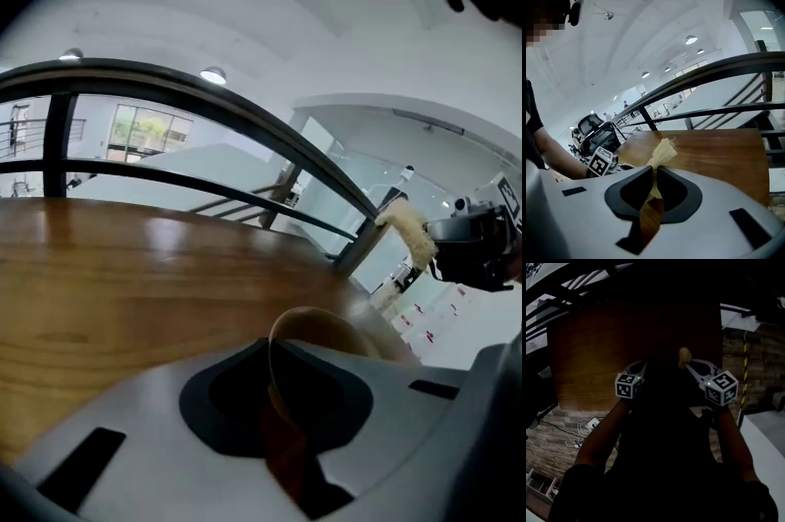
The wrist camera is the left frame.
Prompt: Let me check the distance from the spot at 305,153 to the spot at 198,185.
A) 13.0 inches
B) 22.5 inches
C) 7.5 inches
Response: A)

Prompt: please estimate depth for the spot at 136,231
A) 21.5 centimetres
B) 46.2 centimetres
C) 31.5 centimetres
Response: A)

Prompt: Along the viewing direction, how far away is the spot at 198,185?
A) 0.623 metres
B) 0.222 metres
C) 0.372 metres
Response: C)

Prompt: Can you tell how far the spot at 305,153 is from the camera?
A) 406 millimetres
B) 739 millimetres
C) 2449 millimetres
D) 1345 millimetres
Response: A)

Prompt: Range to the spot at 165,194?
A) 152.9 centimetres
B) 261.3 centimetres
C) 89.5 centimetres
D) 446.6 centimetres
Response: A)

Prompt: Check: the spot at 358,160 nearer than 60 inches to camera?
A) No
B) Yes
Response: A)

